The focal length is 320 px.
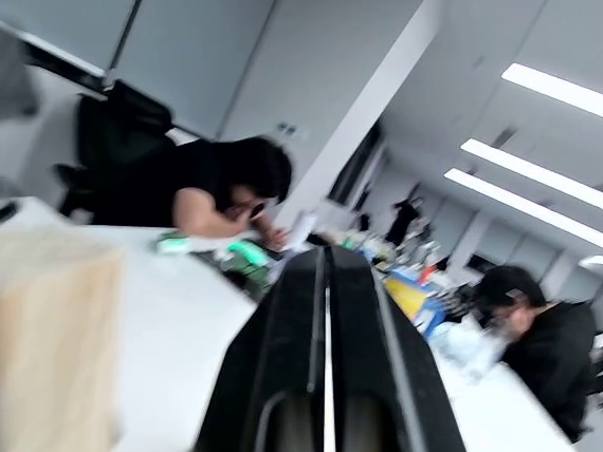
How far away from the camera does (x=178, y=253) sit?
0.759 metres

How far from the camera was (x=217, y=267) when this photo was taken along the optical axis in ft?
2.527

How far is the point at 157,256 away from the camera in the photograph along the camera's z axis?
697mm

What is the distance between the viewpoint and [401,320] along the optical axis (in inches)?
2.56

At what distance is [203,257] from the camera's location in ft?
2.624

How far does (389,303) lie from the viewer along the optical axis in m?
0.068

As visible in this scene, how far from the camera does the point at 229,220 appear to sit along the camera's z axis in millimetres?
1103

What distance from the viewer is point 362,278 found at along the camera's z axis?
2.86 inches
